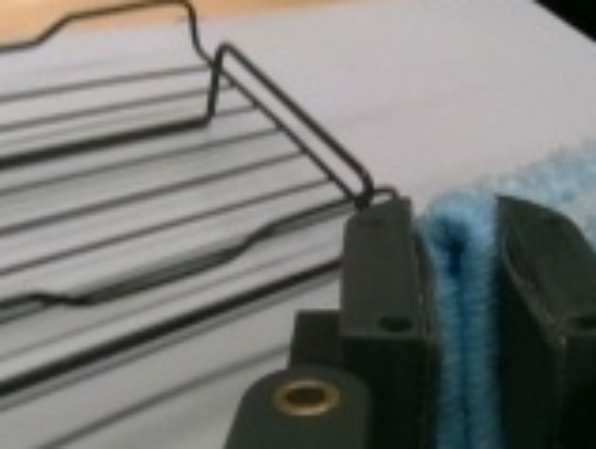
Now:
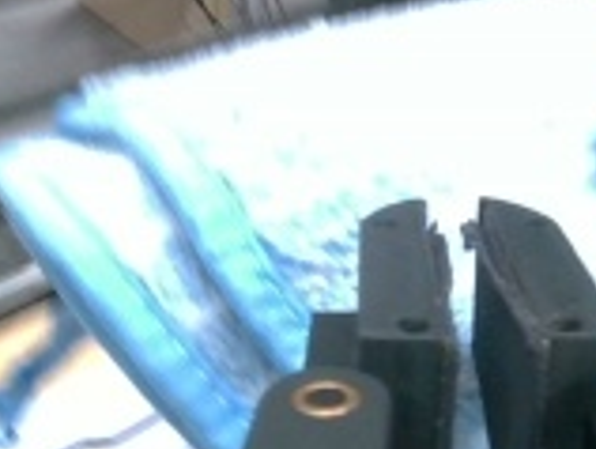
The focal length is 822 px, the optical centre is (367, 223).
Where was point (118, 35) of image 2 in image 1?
out of view
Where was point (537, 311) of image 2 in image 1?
on the gripper
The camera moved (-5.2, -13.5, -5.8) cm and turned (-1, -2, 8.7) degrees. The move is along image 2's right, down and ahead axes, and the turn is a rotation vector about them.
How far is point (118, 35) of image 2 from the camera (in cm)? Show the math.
Match in image 1: out of view, so can't triangulate
Depth by eye: about 199.5 cm
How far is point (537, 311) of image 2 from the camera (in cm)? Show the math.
Match in image 1: it moves with the camera, so can't triangulate
Depth by eye: about 7.8 cm
